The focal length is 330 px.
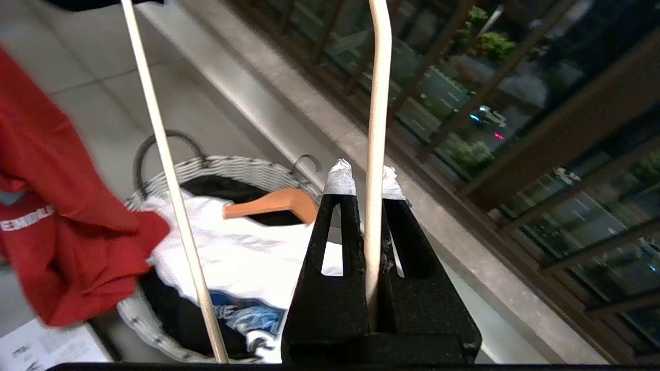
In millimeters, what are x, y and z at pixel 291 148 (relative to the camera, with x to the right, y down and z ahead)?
(-122, -123, 1011)

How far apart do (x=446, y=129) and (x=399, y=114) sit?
0.120 metres

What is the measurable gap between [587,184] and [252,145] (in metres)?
0.905

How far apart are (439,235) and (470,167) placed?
176 mm

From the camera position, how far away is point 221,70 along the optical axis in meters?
1.027

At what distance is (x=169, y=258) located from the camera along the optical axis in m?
0.500

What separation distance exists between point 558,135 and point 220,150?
904 millimetres

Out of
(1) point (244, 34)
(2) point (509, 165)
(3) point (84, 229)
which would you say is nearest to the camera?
(3) point (84, 229)

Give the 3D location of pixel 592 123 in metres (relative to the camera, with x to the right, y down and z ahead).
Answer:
(0.454, -0.115, 0.571)

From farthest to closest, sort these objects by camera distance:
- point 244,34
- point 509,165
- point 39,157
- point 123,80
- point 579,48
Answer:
point 123,80 → point 244,34 → point 509,165 → point 579,48 → point 39,157

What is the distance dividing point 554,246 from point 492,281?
0.159 meters

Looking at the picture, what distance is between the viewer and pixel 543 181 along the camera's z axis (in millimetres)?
689

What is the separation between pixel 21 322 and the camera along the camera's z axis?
17.99 inches

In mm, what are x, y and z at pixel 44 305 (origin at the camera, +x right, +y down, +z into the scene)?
(-326, 132, 374)

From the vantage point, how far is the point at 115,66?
1.152 meters

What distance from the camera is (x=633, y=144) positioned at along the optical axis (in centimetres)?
55.6

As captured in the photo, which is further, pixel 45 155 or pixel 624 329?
pixel 624 329

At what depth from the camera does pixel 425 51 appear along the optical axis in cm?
69.1

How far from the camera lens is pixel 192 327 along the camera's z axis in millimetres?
458

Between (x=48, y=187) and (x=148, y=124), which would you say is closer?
(x=48, y=187)

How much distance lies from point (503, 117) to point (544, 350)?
516 mm

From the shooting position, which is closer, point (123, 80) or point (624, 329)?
point (624, 329)

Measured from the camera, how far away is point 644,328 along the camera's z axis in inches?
28.06
